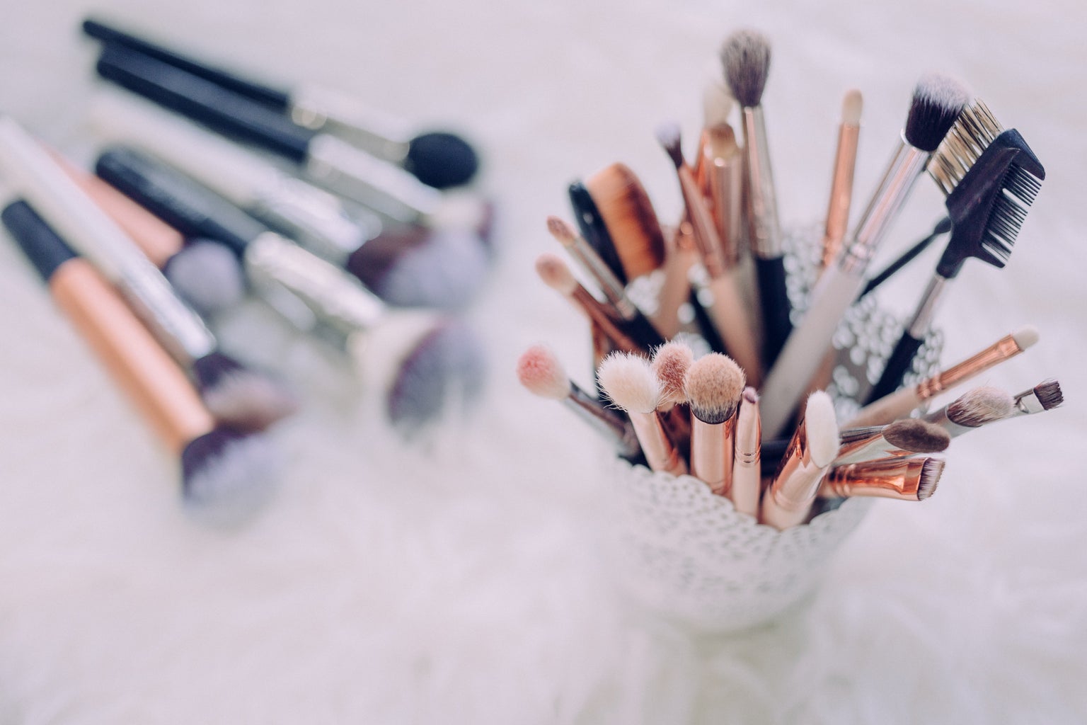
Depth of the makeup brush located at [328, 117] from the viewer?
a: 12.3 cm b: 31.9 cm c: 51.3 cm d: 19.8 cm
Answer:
c
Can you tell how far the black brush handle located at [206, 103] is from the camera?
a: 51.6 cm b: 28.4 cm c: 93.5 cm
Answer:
a
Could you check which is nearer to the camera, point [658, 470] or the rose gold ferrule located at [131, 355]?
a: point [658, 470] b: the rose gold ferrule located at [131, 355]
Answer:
a
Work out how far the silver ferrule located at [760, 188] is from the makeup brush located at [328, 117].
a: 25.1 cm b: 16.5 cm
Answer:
a
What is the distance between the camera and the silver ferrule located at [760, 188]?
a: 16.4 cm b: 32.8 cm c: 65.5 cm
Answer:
b
